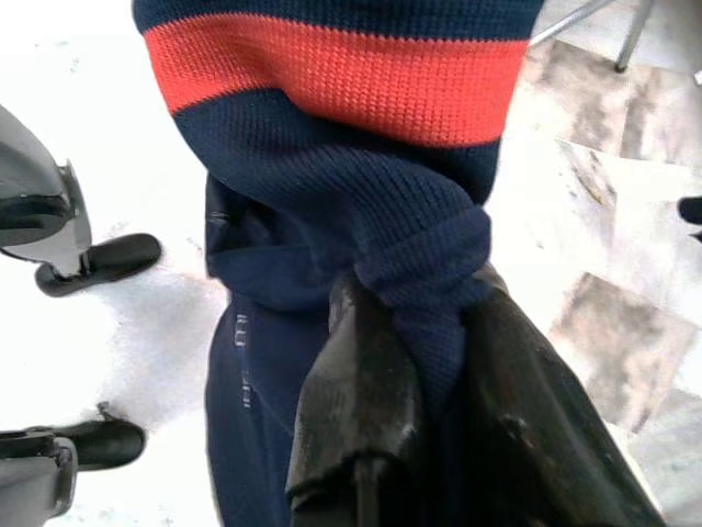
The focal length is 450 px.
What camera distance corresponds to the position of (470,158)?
0.224 feet

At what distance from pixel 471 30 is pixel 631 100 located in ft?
4.674

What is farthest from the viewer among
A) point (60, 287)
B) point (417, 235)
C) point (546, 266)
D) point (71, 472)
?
point (546, 266)

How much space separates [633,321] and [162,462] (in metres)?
1.030

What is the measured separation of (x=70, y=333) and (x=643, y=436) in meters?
1.155

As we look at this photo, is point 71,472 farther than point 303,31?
Yes

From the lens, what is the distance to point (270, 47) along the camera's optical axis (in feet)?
0.223

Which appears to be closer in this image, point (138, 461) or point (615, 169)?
point (138, 461)

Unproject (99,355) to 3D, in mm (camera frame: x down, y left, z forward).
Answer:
(156, 412, 719)

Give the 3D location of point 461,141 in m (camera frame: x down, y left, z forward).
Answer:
(-0.018, -0.016, 0.066)

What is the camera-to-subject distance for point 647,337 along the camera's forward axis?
1.033 metres

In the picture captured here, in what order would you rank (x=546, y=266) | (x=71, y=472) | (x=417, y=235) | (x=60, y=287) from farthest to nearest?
1. (x=546, y=266)
2. (x=60, y=287)
3. (x=71, y=472)
4. (x=417, y=235)

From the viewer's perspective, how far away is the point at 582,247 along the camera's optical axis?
104.4 cm

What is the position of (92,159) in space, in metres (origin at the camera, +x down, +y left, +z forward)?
(-0.178, 0.467, 0.794)

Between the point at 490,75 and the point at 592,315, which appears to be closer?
the point at 490,75

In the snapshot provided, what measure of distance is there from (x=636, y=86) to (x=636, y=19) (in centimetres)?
25.5

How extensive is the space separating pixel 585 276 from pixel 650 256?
21.3 cm

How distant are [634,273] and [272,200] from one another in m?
1.209

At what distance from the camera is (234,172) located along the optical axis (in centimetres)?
7.9

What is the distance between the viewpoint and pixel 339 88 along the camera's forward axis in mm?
64

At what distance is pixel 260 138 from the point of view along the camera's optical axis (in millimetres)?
74

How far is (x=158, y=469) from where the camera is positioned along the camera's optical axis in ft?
2.322

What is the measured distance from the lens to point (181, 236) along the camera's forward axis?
2.644 feet
